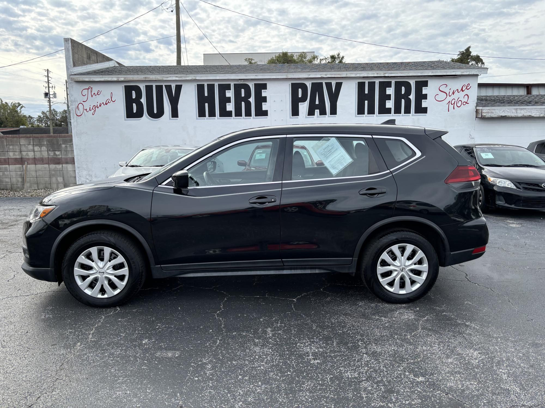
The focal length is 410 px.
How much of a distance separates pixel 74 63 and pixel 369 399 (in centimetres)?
1397

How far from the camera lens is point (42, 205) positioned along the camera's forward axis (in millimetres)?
3992

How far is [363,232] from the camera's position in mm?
3904

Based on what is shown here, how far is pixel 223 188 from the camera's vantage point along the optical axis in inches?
154

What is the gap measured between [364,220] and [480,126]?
11.3 m

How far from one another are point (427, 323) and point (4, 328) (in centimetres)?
372

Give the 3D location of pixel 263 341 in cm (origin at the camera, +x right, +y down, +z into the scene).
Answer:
(-7, 112, 331)

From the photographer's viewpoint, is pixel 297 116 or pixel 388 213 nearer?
pixel 388 213

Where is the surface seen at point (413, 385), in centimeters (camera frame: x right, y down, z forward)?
(94, 121, 271)

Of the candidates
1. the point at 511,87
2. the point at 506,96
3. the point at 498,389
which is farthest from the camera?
the point at 511,87

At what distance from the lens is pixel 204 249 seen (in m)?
3.89

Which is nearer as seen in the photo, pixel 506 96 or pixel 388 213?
pixel 388 213

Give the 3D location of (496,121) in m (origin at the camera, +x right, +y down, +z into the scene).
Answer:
(7.29, -2.69, 13.20)

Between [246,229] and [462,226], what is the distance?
2.10 meters

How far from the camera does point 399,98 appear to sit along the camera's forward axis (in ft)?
43.5

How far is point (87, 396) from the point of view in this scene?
2619mm

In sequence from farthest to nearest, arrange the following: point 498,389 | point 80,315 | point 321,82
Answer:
point 321,82, point 80,315, point 498,389

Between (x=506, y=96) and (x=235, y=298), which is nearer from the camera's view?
(x=235, y=298)

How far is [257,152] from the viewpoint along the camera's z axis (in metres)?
4.02

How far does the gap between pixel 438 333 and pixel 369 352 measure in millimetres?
721

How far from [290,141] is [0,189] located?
12.8 m

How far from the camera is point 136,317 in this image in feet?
12.4

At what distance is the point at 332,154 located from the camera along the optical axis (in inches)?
160
